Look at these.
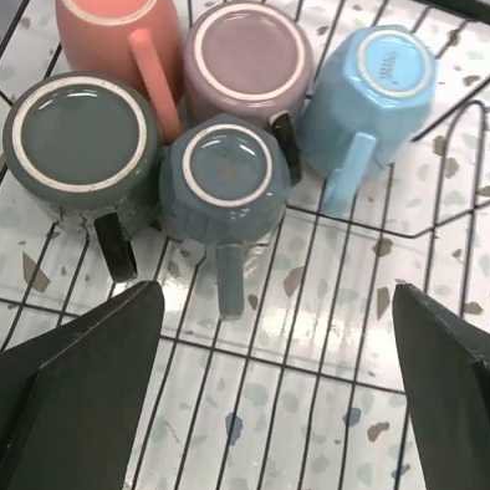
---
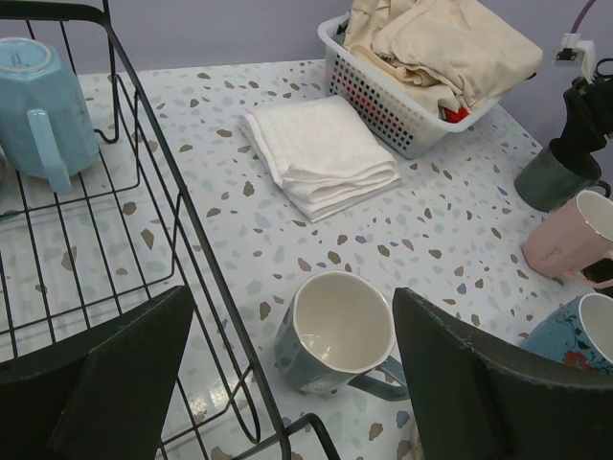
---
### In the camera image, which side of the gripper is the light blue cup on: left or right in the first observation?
Right.

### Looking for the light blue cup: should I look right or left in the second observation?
Left.

